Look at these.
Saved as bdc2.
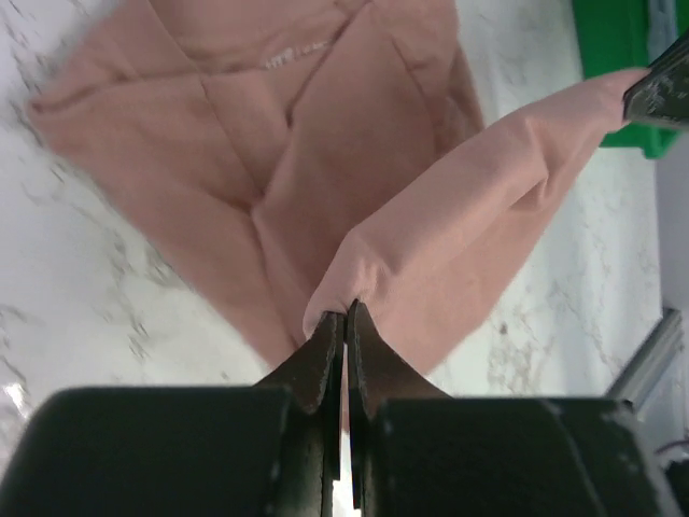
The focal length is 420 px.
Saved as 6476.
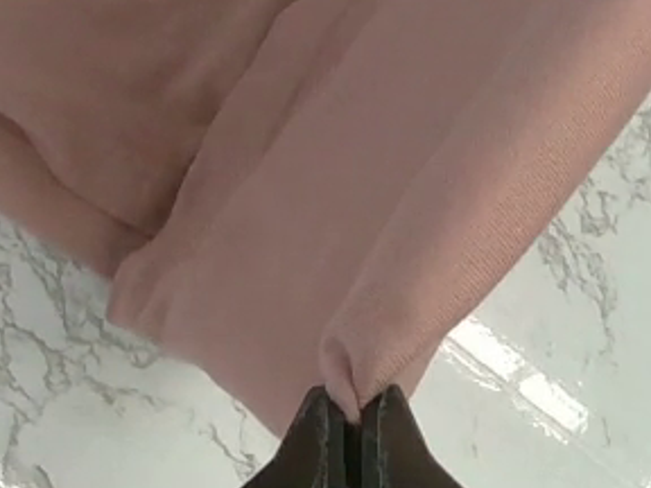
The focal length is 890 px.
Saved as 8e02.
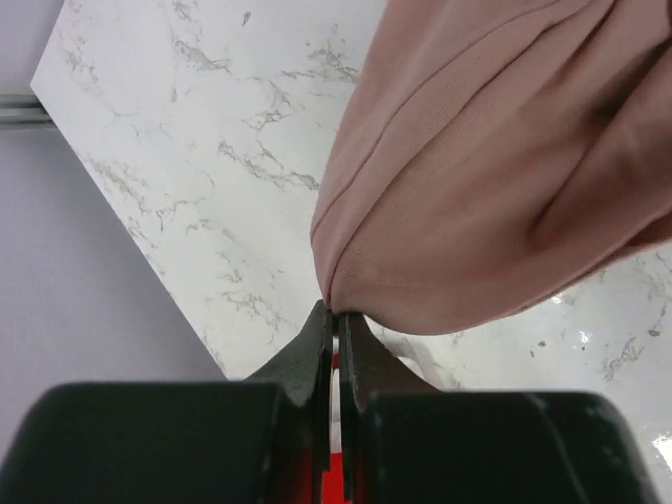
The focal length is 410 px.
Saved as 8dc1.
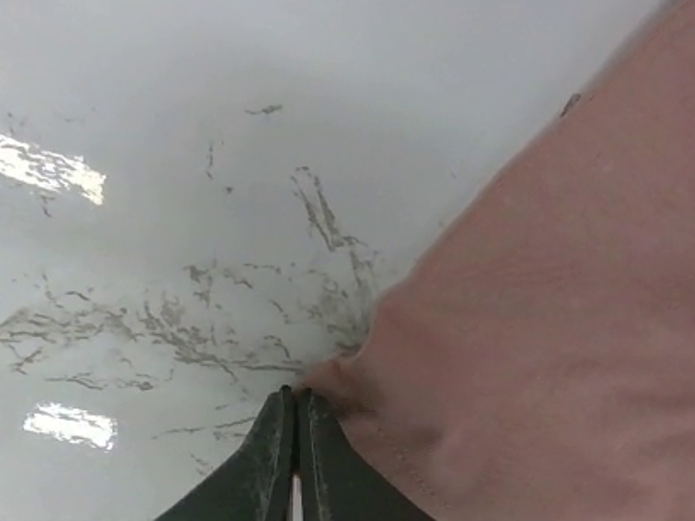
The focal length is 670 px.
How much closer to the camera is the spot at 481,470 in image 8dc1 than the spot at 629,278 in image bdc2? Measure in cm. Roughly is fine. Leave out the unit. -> 40
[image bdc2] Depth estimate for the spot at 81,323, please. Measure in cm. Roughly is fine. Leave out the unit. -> 20
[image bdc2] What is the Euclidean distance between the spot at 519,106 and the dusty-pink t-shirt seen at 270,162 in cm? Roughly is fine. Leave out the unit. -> 25
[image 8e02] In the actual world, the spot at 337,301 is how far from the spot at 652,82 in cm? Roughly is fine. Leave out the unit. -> 16
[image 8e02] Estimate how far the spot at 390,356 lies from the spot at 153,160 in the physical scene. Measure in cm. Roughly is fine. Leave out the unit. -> 42
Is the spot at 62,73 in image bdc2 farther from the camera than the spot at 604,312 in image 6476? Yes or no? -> no
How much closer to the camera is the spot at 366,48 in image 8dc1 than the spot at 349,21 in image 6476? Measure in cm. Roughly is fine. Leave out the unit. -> 18
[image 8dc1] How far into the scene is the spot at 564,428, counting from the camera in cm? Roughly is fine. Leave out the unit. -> 16
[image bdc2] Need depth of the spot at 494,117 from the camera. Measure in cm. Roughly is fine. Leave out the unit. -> 35
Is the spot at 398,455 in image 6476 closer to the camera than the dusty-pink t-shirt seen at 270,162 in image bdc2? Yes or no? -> yes
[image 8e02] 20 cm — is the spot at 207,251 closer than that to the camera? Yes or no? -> no
